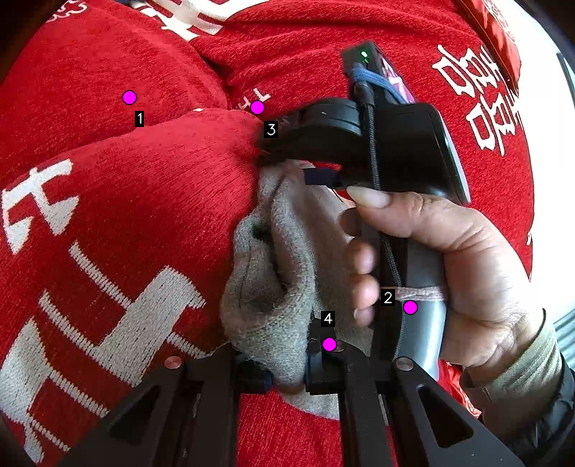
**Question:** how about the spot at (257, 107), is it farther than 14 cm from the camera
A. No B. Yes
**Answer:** B

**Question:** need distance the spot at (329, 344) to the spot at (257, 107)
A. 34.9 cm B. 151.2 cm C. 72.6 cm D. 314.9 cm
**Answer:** A

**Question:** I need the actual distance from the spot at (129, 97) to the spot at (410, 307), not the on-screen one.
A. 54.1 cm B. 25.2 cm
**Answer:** B

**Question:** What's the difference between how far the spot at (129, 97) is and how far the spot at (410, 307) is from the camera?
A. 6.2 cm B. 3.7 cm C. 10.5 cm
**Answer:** B

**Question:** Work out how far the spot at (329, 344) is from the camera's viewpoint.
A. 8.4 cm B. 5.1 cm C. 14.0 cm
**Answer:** A

